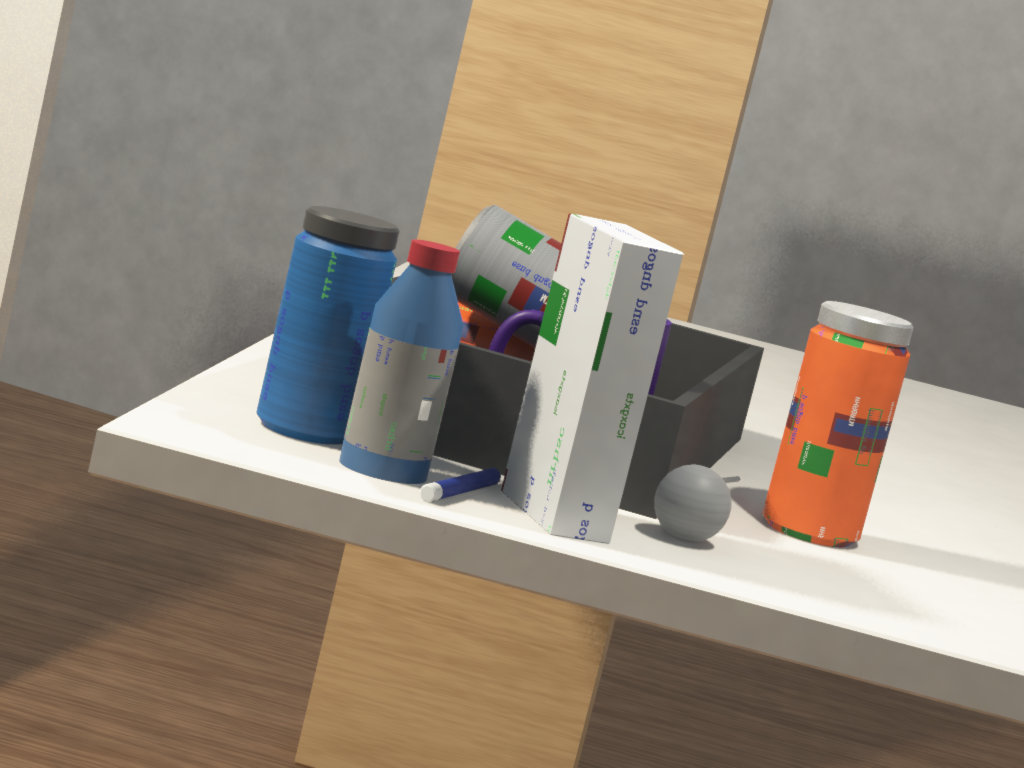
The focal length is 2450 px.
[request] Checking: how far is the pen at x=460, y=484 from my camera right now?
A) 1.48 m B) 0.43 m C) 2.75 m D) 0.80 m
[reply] A
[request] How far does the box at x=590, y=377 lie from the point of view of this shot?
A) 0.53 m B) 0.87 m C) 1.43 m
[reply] C
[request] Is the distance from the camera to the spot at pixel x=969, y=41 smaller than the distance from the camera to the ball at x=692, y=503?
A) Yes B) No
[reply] B
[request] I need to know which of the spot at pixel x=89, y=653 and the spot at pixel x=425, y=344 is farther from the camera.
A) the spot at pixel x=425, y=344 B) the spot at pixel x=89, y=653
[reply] B
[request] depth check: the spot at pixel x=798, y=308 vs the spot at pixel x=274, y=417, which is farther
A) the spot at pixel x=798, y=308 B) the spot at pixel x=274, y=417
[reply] A
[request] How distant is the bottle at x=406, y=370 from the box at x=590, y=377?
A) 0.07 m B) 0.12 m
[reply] B
